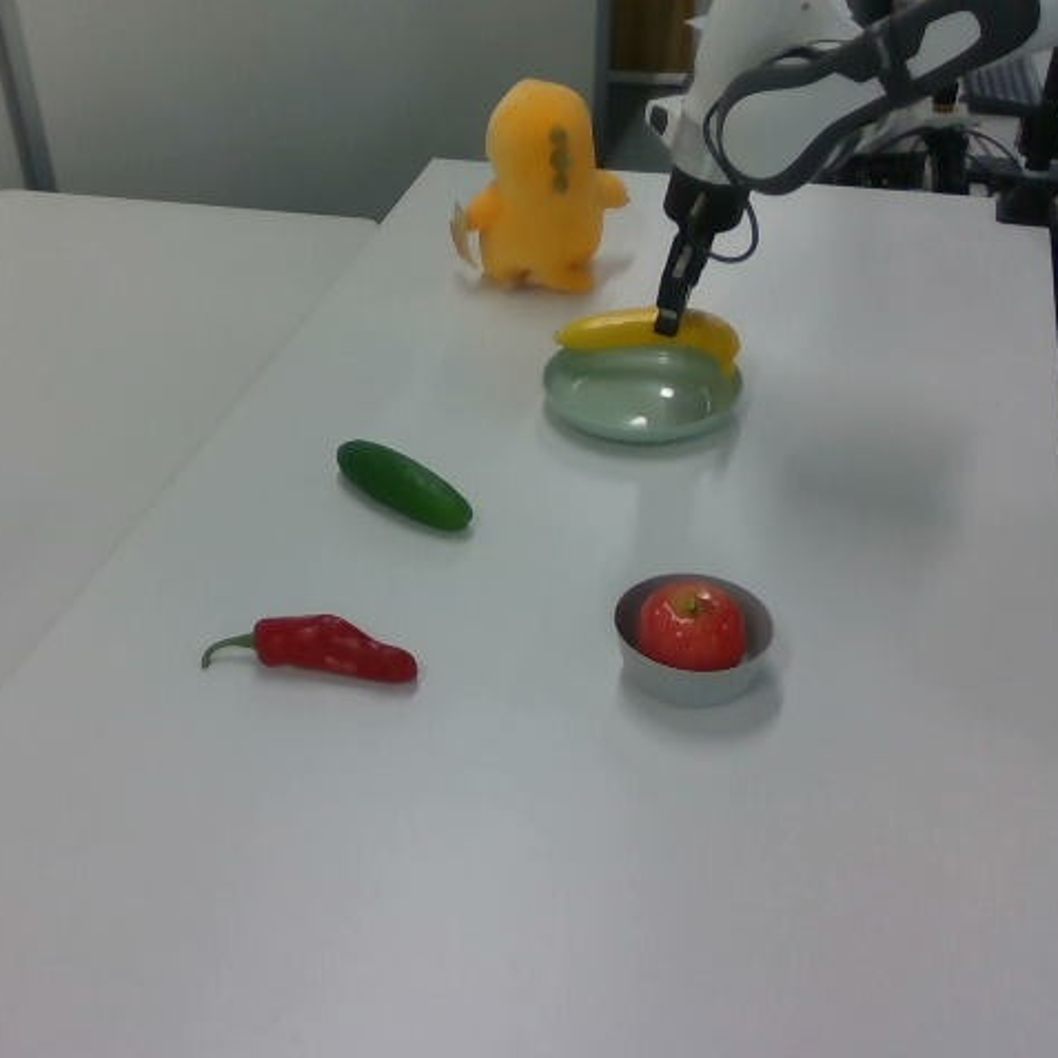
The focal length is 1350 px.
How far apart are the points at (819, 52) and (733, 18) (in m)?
0.081
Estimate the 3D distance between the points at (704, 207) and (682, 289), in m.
0.079
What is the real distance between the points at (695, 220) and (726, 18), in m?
0.187
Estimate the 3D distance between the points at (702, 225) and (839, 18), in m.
0.214
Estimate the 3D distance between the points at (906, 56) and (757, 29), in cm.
17.2
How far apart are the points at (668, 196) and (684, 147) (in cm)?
5.9
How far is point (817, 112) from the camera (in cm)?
103.6
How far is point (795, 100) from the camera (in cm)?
104.3
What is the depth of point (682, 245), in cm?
127.8
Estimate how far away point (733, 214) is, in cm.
125.5
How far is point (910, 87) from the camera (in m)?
0.992
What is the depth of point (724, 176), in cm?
121.6
